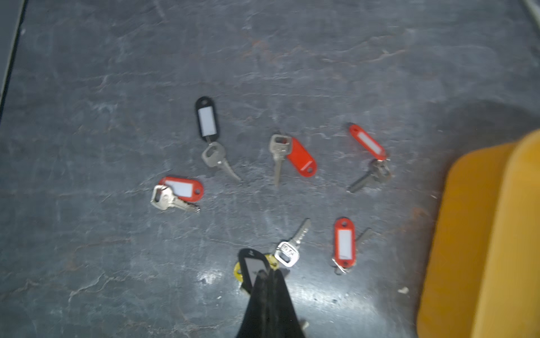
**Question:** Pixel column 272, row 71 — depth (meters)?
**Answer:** The camera is 0.215m from pixel column 272, row 71.

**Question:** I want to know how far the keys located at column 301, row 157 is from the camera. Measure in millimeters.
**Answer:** I'd say 210mm.

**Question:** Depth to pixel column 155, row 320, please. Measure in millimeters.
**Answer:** That's 202mm.

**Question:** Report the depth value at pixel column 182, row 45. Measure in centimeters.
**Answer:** Roughly 21.3cm.

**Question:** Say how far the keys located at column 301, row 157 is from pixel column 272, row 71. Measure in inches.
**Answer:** roughly 3.8in

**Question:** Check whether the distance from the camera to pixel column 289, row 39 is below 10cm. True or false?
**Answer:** false

